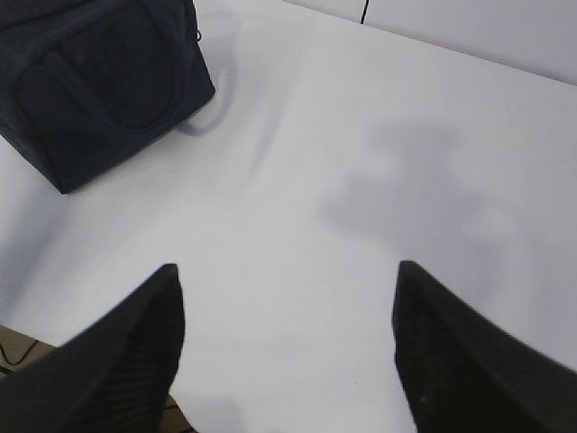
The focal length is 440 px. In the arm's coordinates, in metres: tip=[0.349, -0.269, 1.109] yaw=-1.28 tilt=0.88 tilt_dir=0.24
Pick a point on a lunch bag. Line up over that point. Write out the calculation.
Lunch bag: at (100, 81)
Going straight down, the gripper lands at: (259, 383)
Offset right in the picture ~ -0.161 m
Offset up in the picture ~ 0.265 m
Picture right, in the arm's axes = (cos(yaw), sin(yaw)) = (cos(-1.28), sin(-1.28)) = (0.287, -0.958)
Picture up, in the arm's axes = (-sin(yaw), cos(yaw)) = (0.958, 0.287)
Move = offset right * picture right + offset up * picture up = -0.161 * (0.287, -0.958) + 0.265 * (0.958, 0.287) = (0.208, 0.230) m
Goal = tip + move = (0.349, -0.269) + (0.208, 0.230) = (0.557, -0.039) m
Distance to move = sqrt(0.208**2 + 0.230**2) = 0.310 m
Already lined up (within 0.02 m)? 0.310 >= 0.02, so no
